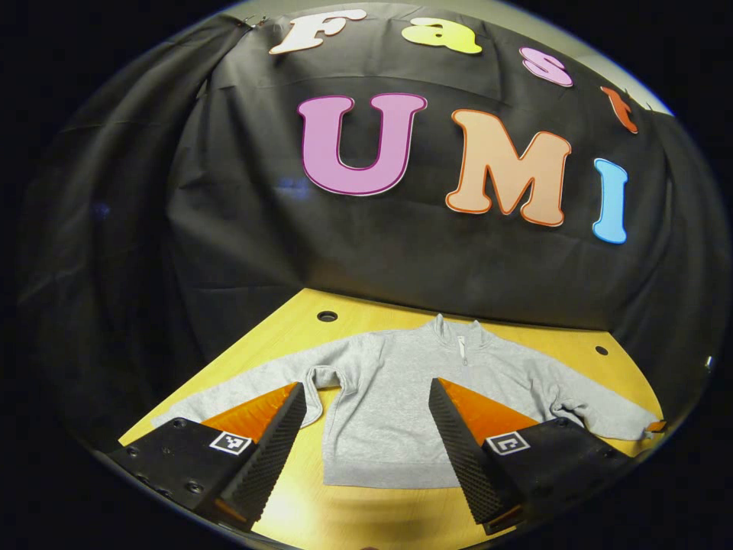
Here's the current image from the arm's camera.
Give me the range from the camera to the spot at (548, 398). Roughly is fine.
Approximately 29 cm
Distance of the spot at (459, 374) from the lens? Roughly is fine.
Approximately 41 cm
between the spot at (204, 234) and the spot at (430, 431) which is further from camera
The spot at (204, 234)
